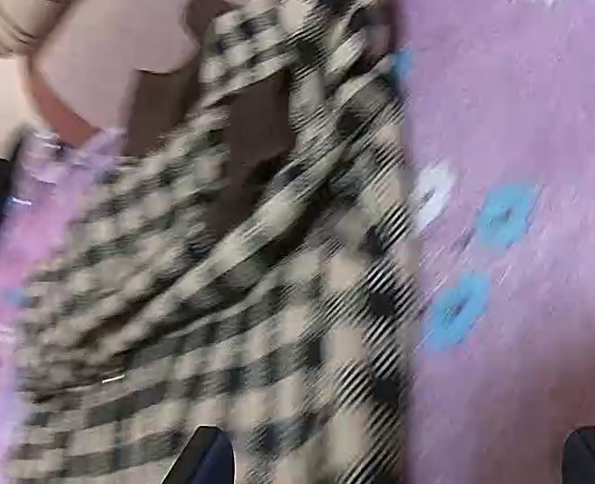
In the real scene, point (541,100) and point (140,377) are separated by 23 cm, point to point.
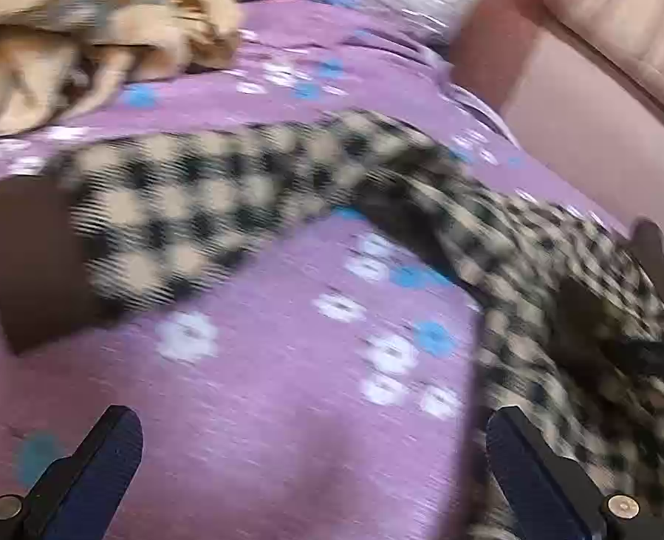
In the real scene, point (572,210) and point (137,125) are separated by 46 cm, point to point.
